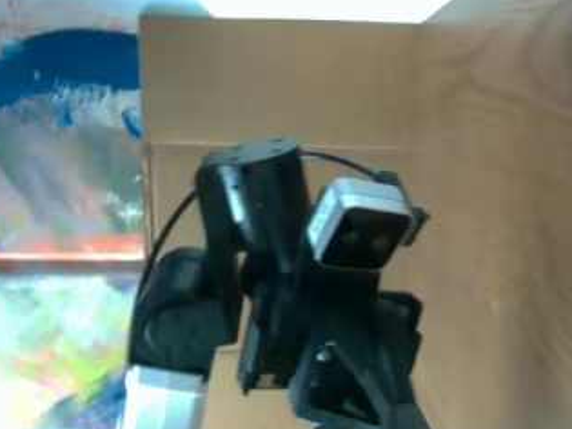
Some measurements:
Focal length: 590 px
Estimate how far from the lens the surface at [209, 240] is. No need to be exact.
39 centimeters.
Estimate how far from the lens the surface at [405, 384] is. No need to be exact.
28 centimeters.
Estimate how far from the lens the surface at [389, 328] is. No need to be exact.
31 centimeters.
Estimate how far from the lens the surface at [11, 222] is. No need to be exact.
112 centimeters.
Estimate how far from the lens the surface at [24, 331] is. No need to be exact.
116 centimeters.
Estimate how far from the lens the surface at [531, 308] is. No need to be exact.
49 centimeters.
